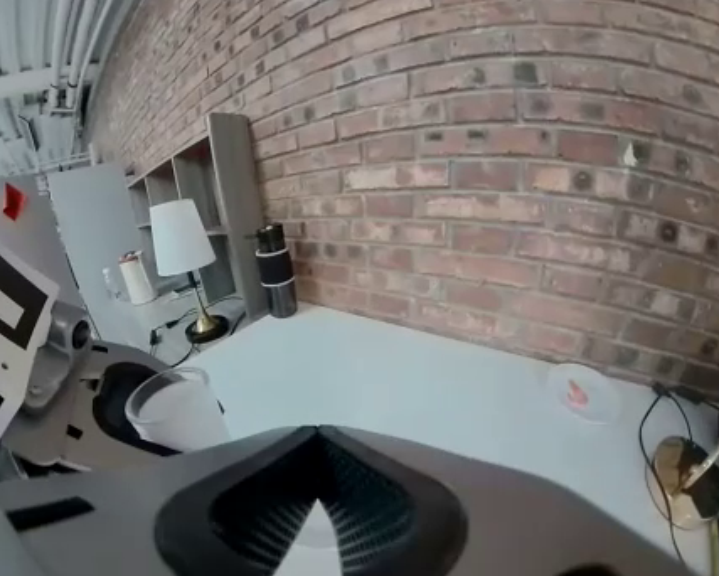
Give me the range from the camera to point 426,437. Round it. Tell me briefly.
34 cm, roughly.
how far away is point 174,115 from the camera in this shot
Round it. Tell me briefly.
79 cm, roughly.
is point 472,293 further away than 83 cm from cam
No
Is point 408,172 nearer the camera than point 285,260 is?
Yes
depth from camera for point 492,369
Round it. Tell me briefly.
Estimated at 46 cm.
